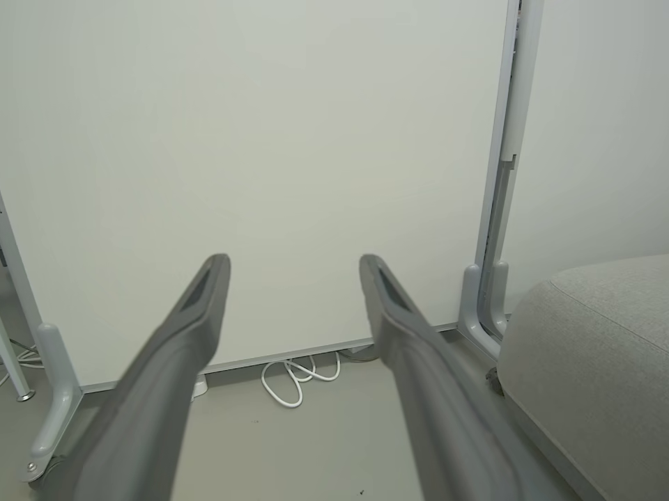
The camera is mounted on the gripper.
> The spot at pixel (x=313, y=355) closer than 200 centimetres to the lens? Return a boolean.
true
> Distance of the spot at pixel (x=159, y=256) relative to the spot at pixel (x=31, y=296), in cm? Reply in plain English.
Looks like 25.8 centimetres.
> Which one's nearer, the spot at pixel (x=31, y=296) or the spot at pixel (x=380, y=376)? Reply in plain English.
It looks like the spot at pixel (x=31, y=296) is nearer.
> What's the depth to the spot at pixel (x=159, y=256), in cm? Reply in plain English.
That's 64.6 centimetres.
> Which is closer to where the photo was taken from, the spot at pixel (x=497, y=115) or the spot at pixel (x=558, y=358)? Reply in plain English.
The spot at pixel (x=558, y=358) is the nearer one.
